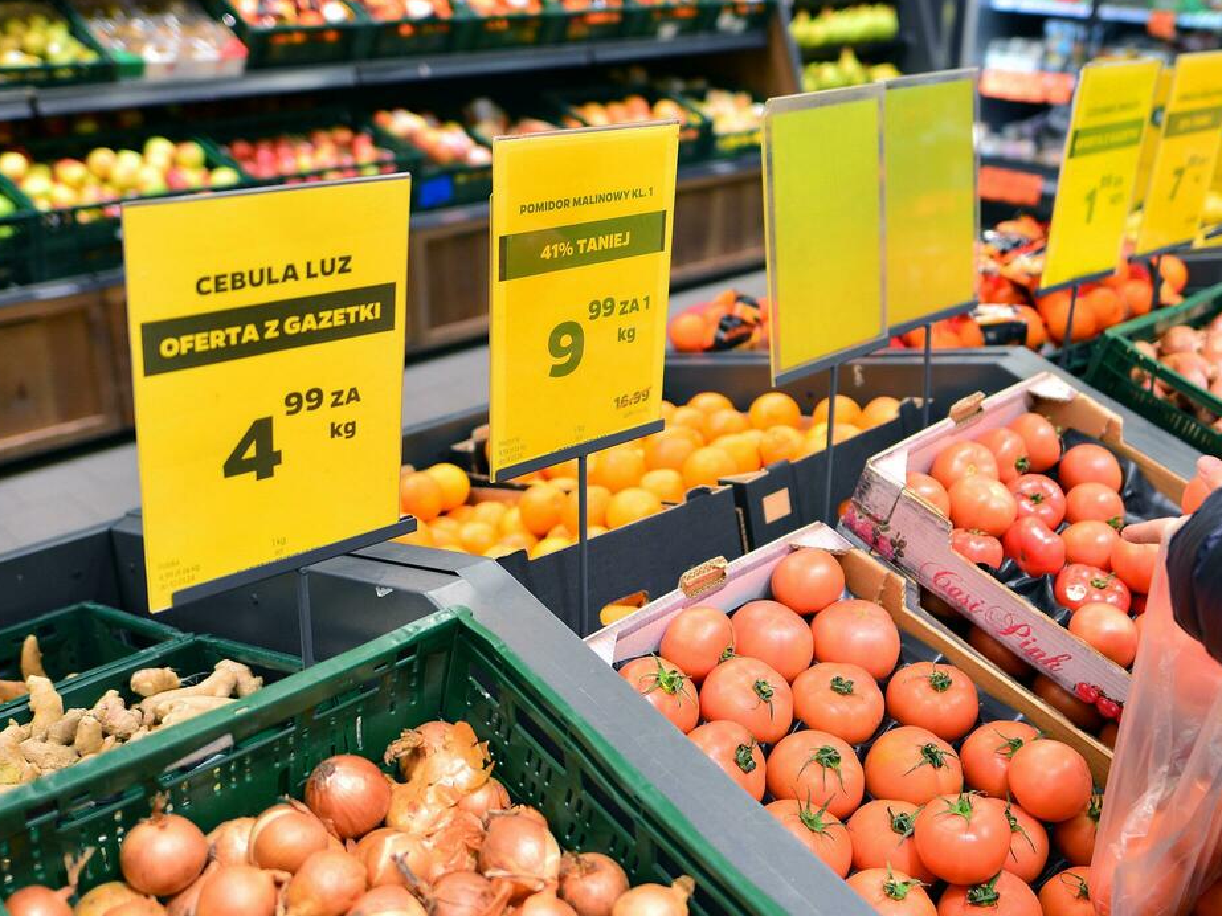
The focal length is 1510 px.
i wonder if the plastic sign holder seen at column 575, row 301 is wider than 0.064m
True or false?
true
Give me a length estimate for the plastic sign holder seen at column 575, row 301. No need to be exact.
approx. 0.3m
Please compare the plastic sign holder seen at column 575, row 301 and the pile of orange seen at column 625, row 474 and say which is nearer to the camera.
the plastic sign holder
